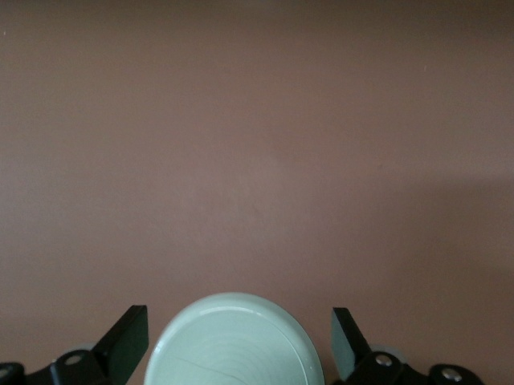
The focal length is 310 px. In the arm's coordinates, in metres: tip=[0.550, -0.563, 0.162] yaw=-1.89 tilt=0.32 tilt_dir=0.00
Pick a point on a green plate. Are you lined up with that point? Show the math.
Green plate: pixel (230, 338)
Spot straight below the gripper: (267, 289)
Error right in the picture ≈ -0.032 m
Error up in the picture ≈ -0.042 m
Picture right, in the arm's axes = (cos(yaw), sin(yaw)) = (cos(-1.89), sin(-1.89)) = (-0.314, -0.949)
Picture up, in the arm's axes = (-sin(yaw), cos(yaw)) = (0.949, -0.314)
Move = error right · picture right + error up · picture up = -0.032 · (-0.314, -0.949) + (-0.042) · (0.949, -0.314) = (-0.030, 0.044) m
Goal = tip + move = (0.550, -0.563) + (-0.030, 0.044) = (0.520, -0.519) m
Distance to move = √((-0.030)² + 0.044²) = 0.053 m
Lined up (within 0.02 m)? 0.053 ≥ 0.02, so no
